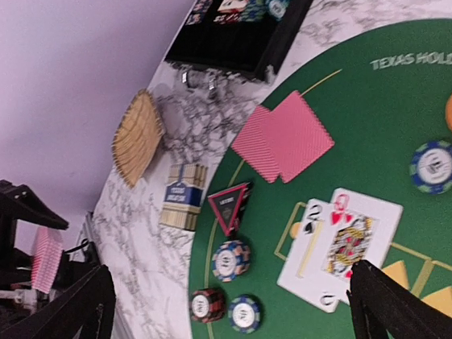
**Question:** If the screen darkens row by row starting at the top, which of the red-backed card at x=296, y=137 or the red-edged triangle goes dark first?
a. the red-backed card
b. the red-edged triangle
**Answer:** a

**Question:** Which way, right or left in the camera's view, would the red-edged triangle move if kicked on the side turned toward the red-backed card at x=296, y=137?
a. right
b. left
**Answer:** b

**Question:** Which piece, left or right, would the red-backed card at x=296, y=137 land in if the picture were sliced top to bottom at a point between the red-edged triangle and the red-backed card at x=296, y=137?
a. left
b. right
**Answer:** b

